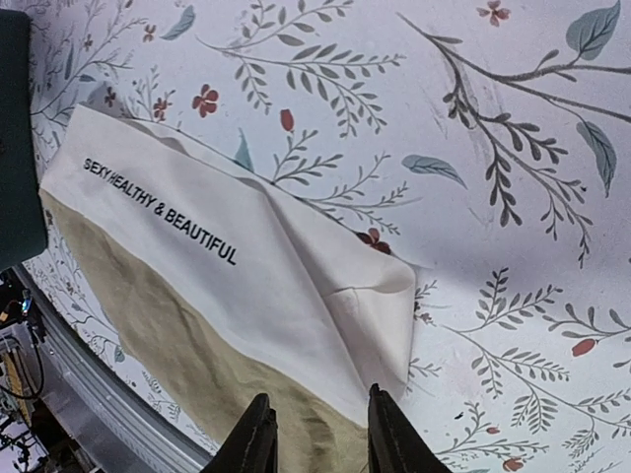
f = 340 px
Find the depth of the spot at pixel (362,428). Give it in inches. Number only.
5.0
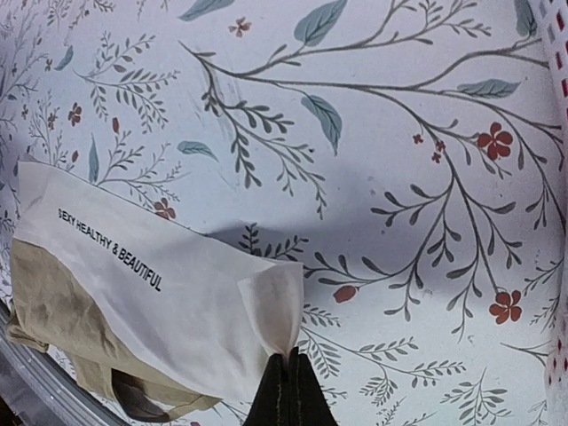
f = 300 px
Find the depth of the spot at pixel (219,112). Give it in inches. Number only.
5.3
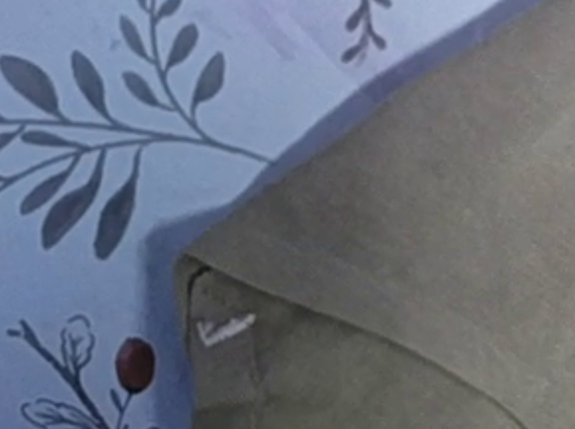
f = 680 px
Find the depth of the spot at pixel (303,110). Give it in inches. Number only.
3.7
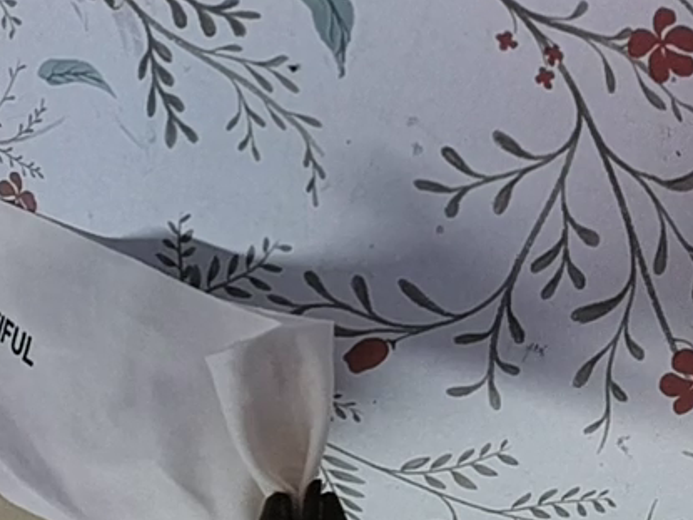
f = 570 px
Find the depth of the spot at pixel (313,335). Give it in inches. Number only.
3.9
